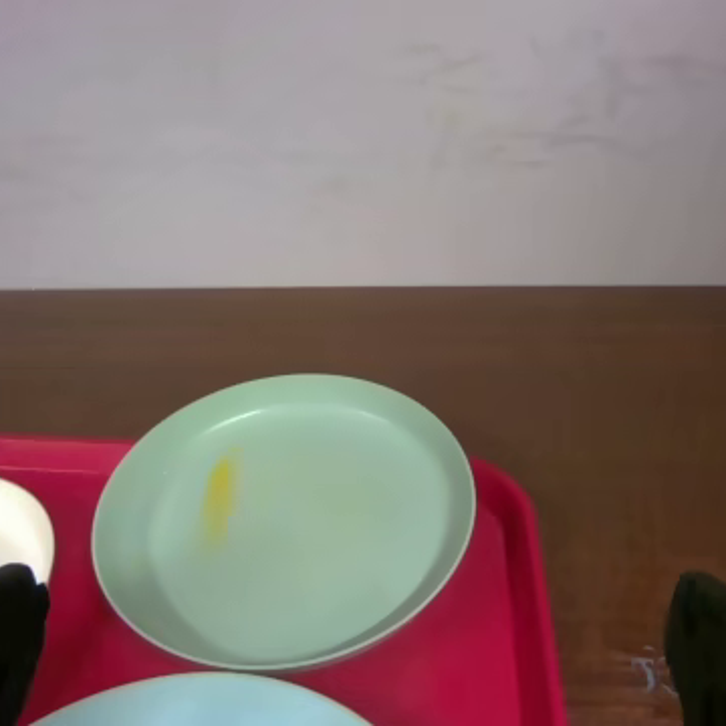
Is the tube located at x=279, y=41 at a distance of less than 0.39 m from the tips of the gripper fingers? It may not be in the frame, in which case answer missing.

missing

